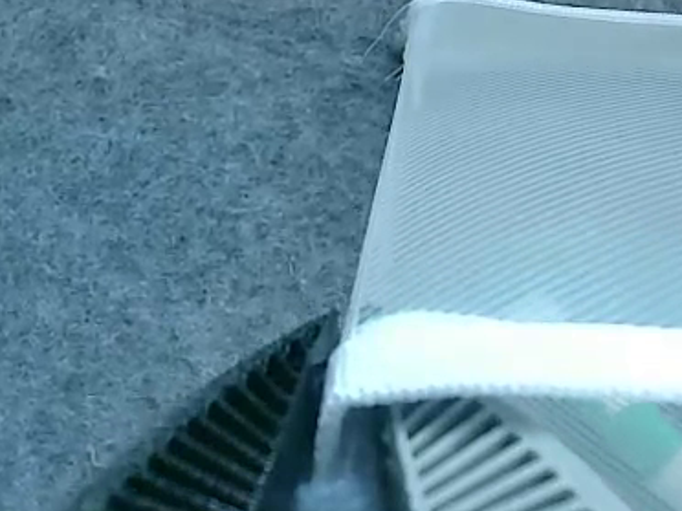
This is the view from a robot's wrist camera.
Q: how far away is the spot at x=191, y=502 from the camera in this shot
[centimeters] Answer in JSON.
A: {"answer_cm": 9.4}
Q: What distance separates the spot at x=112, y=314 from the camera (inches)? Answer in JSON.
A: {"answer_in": 10.4}
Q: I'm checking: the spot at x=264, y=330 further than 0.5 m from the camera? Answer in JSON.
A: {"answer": false}
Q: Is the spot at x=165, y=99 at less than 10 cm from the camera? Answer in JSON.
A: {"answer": false}
